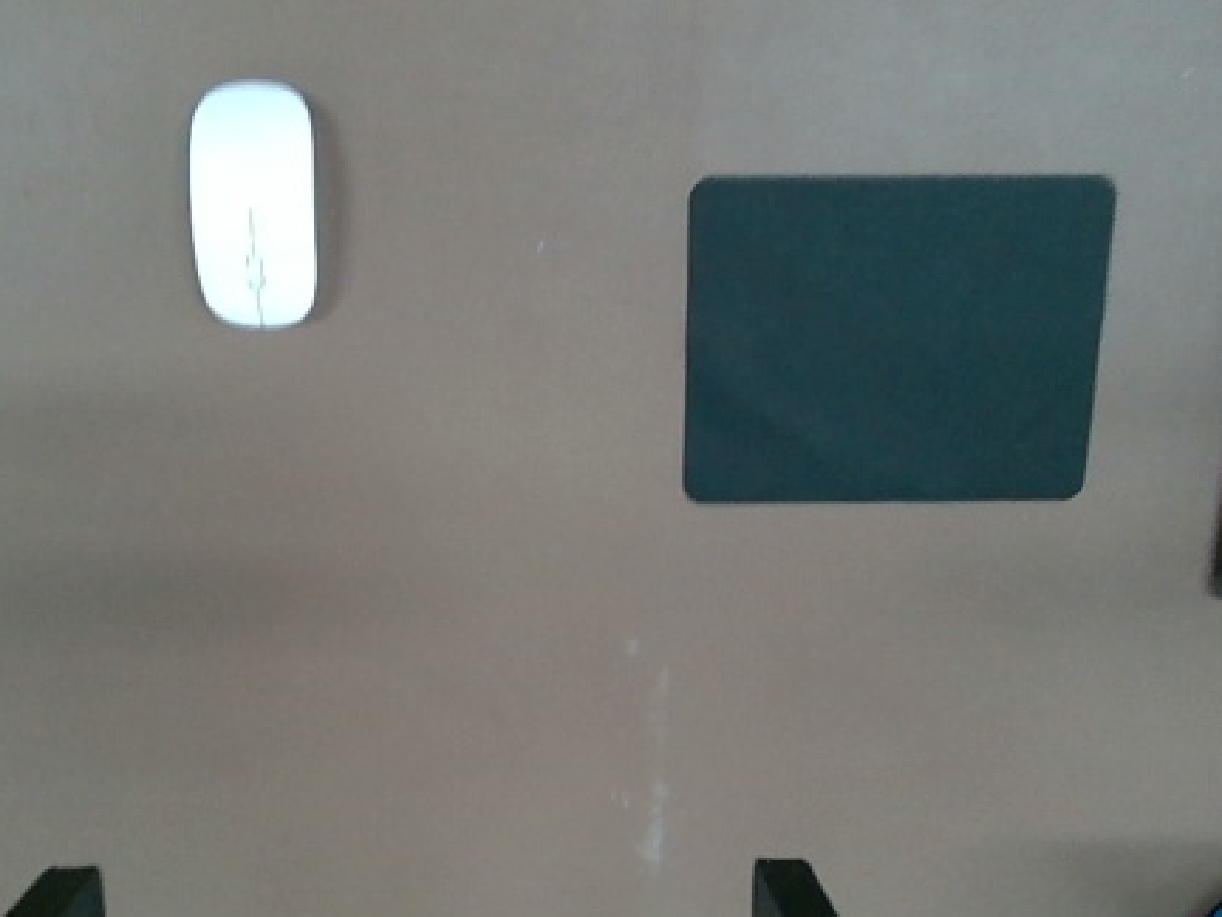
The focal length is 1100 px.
- the white oval mouse width (mm): 58
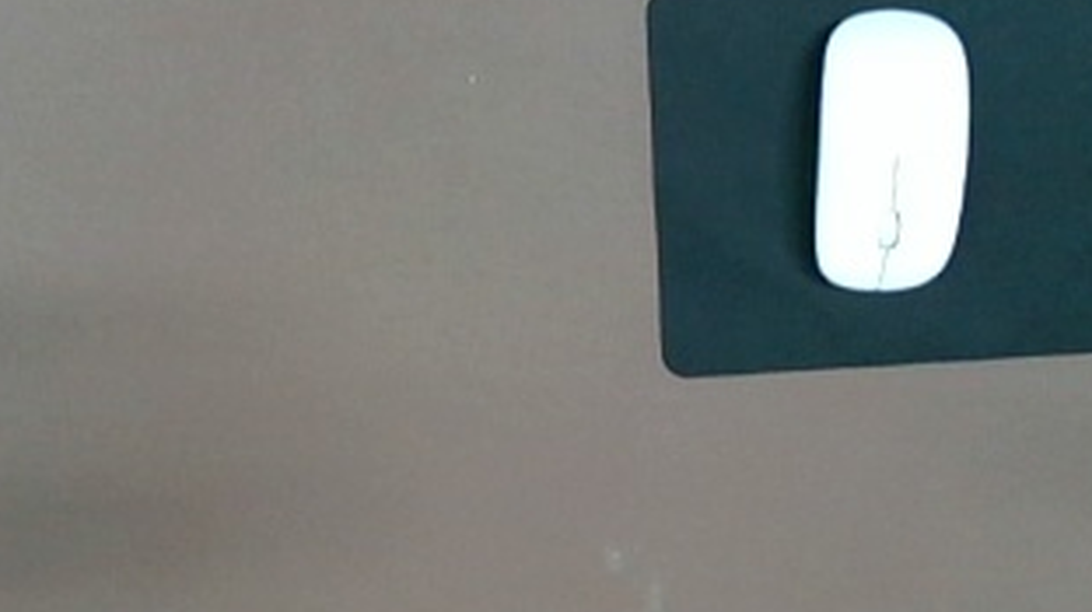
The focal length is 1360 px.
- the white mouse width (mm): 59
